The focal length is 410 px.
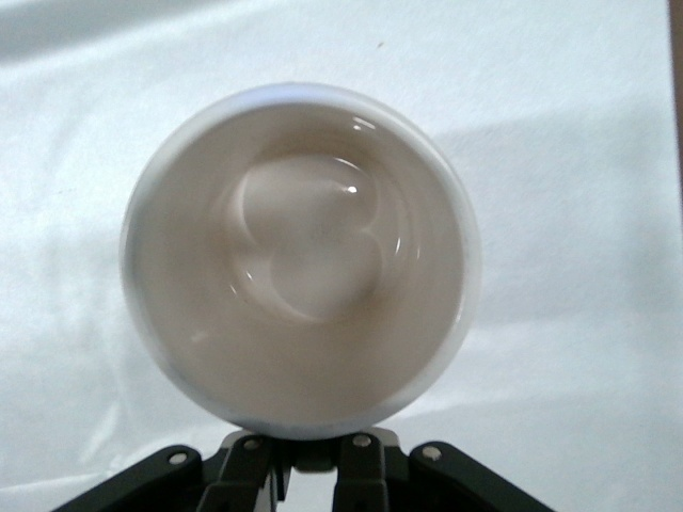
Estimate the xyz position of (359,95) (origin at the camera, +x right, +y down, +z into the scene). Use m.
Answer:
(0.007, -0.072, 0.182)

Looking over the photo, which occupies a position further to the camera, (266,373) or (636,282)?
(636,282)

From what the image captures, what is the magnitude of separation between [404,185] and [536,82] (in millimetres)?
134

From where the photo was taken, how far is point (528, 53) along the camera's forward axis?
25.0cm

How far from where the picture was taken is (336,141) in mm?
182

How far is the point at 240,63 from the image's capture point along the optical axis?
0.266 metres

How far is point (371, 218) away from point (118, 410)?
26.1cm

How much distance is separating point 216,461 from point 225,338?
52 millimetres

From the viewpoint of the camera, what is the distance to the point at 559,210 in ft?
0.869

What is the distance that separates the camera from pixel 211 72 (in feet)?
0.882

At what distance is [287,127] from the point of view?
0.573 ft

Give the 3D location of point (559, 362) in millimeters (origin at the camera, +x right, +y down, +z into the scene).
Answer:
(149, 72, 283)

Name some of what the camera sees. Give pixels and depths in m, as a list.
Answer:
- empty mug (300, 257): 0.193 m

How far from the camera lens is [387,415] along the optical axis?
146mm

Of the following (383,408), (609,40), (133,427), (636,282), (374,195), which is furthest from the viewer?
(133,427)

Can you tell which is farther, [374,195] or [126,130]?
[126,130]

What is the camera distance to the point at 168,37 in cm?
26.7

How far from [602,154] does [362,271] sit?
7.08 inches
